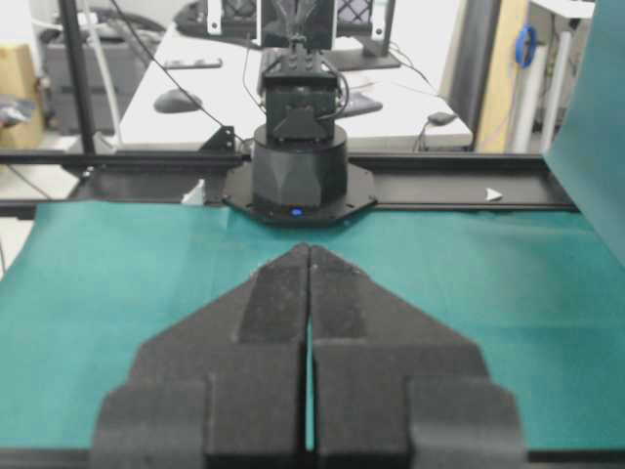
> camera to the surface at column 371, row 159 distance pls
Maybe 98 cm.
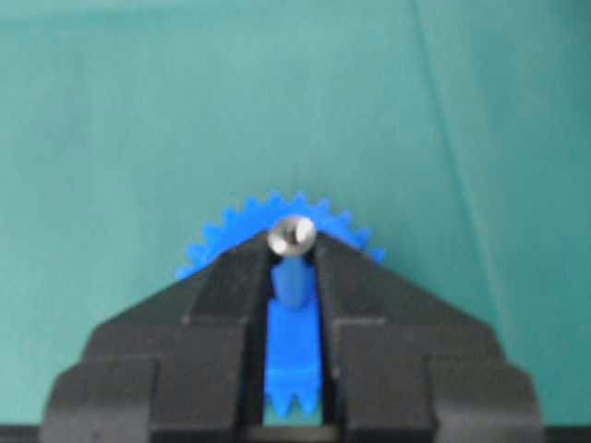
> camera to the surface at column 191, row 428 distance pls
Maybe 7 cm.
